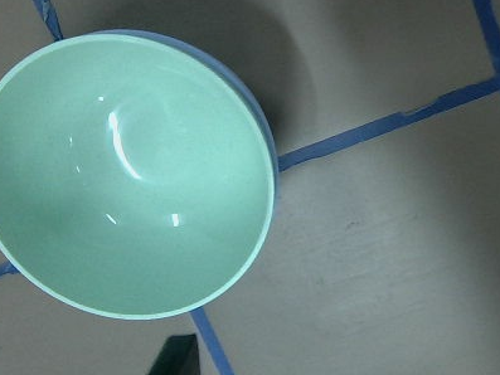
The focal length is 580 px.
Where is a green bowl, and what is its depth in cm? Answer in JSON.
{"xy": [125, 173], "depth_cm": 35.8}
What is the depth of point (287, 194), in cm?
37.4
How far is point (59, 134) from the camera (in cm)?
33.2
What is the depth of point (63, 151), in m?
0.337
